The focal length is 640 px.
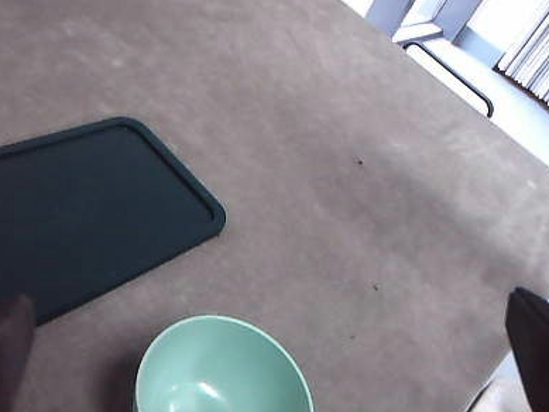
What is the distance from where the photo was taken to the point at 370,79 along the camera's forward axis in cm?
96.3

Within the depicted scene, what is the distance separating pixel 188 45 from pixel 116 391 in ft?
1.613

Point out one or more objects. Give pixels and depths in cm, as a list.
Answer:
- plate (51, 212): 53.0 cm
- mint-green bowl (223, 407): 46.8 cm

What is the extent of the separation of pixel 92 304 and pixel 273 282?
0.538 ft

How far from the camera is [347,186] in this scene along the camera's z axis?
0.736 metres

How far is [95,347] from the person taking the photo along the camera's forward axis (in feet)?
1.533

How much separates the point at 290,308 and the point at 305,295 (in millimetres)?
25

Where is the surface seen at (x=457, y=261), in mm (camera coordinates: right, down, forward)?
(205, 62, 724)

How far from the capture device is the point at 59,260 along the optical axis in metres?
0.501

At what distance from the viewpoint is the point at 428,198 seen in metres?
0.794

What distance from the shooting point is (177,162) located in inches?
24.88

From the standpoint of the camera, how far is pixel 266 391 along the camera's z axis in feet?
1.533

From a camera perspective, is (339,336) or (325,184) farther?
(325,184)

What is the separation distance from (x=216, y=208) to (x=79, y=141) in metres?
0.143

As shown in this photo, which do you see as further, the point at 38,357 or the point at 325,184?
the point at 325,184

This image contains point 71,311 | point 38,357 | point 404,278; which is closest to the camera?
point 38,357

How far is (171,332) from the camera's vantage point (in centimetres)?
44.2

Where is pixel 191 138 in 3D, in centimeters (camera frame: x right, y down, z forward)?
(-8.9, -7.2, 67.9)
